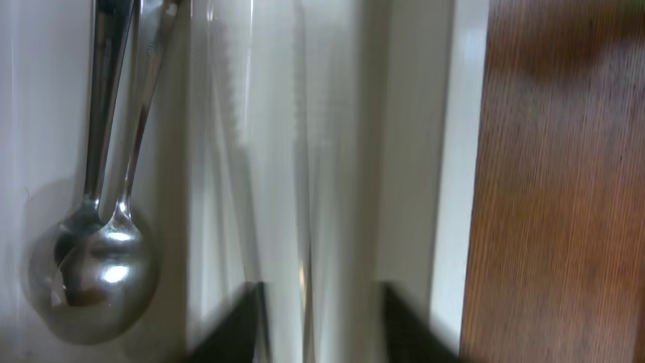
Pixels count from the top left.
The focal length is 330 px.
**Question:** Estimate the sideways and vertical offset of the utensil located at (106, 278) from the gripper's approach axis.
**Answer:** left by 10.2 centimeters / down by 3.6 centimeters

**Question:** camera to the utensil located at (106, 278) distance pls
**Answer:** 15.3 centimeters

